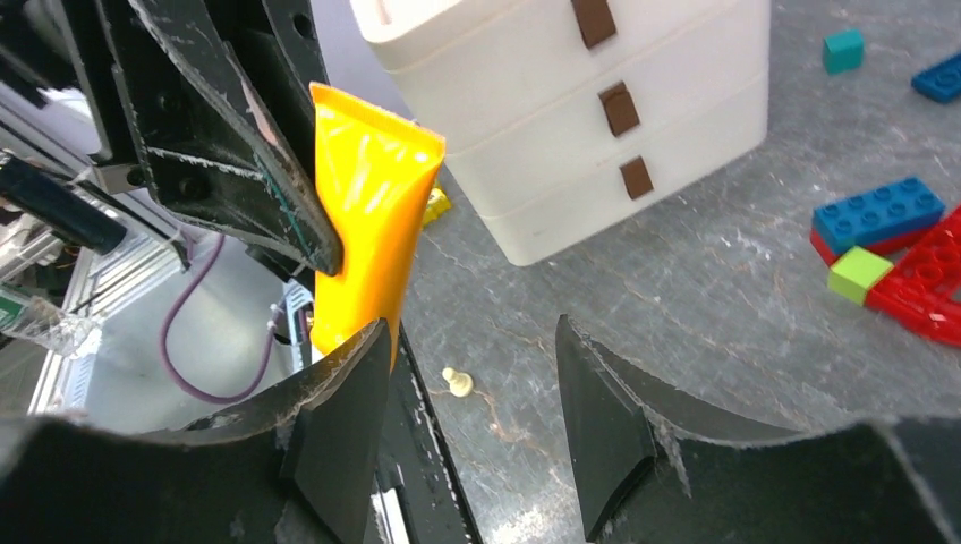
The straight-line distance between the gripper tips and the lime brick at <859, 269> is 31cm.
